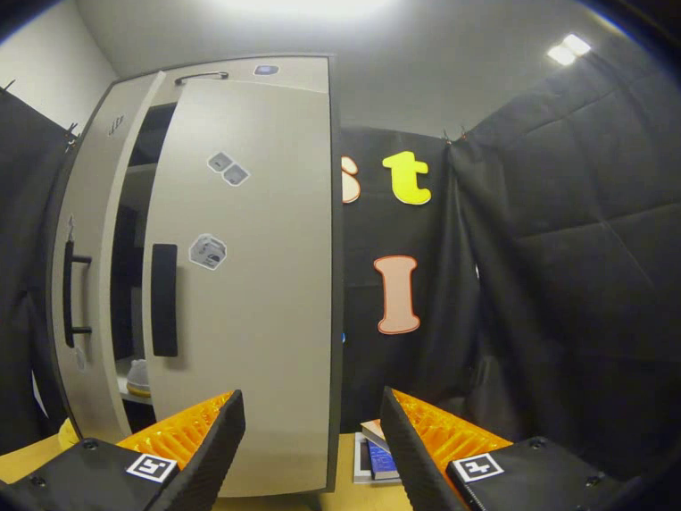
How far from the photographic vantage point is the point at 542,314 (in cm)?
72.8

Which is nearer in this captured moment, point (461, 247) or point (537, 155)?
point (537, 155)

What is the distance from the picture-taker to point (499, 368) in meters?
0.868

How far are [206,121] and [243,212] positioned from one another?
0.518 ft

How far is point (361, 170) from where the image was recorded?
3.759ft

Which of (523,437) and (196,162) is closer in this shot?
(196,162)

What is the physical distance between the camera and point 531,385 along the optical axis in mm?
699

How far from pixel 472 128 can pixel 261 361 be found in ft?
4.191

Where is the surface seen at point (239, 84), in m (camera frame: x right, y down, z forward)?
(-0.143, -0.299, 0.342)

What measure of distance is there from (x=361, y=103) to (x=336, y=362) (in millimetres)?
1269

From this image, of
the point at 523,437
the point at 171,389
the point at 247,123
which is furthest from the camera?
the point at 523,437

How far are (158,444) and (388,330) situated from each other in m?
1.052

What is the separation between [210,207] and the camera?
0.994ft

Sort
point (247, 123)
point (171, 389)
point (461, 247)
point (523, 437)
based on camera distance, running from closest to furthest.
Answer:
point (171, 389)
point (247, 123)
point (523, 437)
point (461, 247)

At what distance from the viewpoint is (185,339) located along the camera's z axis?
0.870 ft

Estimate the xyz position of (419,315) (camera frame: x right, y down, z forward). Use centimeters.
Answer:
(32.0, 26.6, 108.5)

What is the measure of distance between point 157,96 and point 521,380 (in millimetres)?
1346

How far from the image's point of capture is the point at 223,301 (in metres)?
0.298

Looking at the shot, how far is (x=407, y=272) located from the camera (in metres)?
1.105

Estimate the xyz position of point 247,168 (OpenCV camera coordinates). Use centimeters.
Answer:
(-11.4, -12.6, 33.2)

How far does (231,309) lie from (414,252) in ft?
3.044

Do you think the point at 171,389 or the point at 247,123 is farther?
the point at 247,123

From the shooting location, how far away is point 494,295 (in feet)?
3.160
